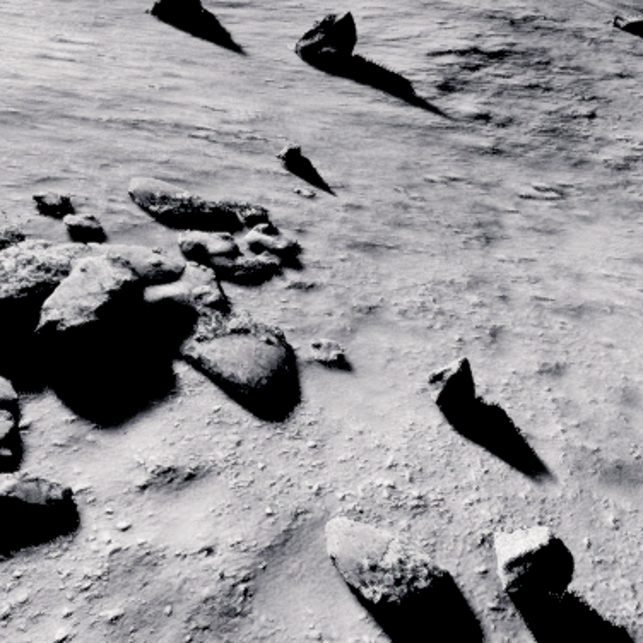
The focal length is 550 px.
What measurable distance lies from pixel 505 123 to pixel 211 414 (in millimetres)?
19697

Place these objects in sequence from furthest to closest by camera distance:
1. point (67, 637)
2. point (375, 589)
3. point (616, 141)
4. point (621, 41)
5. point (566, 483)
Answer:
point (621, 41)
point (616, 141)
point (566, 483)
point (375, 589)
point (67, 637)

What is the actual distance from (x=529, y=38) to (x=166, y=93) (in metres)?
25.9

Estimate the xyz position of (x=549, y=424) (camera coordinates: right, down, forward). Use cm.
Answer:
(306, 134, 741)

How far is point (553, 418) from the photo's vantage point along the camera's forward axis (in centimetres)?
757

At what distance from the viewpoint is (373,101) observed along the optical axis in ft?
67.5

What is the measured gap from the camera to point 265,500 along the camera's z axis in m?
5.32

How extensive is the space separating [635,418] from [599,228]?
8.52m

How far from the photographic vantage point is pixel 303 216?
36.8ft

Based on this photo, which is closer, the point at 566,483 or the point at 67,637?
the point at 67,637

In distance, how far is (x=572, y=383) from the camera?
8386 millimetres

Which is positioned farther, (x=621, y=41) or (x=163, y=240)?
(x=621, y=41)

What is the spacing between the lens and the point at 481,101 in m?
22.9

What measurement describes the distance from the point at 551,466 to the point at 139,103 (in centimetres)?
1375

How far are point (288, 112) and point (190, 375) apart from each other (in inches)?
523

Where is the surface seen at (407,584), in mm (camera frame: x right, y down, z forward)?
(726, 2131, 4803)

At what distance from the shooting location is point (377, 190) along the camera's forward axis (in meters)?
13.7

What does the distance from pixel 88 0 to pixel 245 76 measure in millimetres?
14286

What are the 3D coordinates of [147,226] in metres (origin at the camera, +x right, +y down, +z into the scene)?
(-2.91, -1.65, 9.21)

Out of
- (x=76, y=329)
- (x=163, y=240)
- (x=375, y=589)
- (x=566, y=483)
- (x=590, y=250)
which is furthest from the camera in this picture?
(x=590, y=250)

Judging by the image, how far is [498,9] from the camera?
36561mm

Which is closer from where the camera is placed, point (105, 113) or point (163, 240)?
point (163, 240)

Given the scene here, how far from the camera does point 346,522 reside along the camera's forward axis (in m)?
5.18
